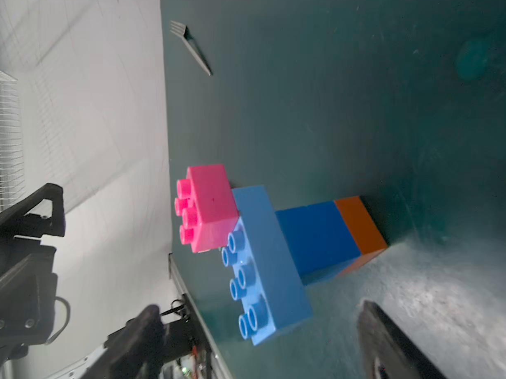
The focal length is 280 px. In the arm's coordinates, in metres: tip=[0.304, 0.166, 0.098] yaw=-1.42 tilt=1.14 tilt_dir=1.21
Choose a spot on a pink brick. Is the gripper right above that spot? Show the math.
Pink brick: at (204, 205)
Going straight down, the gripper lands at: (415, 275)
Error right in the picture ≈ -0.042 m
Error up in the picture ≈ 0.033 m
Picture right, in the arm's axes = (cos(yaw), sin(yaw)) = (cos(-1.42), sin(-1.42)) = (0.150, -0.989)
Picture up, in the arm's axes = (-sin(yaw), cos(yaw)) = (0.989, 0.150)
Move = error right × picture right + error up × picture up = -0.042 × (0.150, -0.989) + 0.033 × (0.989, 0.150) = (0.026, 0.046) m
New position = tip + move = (0.304, 0.166) + (0.026, 0.046) = (0.330, 0.212) m
Length of the move = √(0.026² + 0.046²) = 0.053 m
Lined up (within 0.02 m)? 0.053 ≥ 0.02, so no
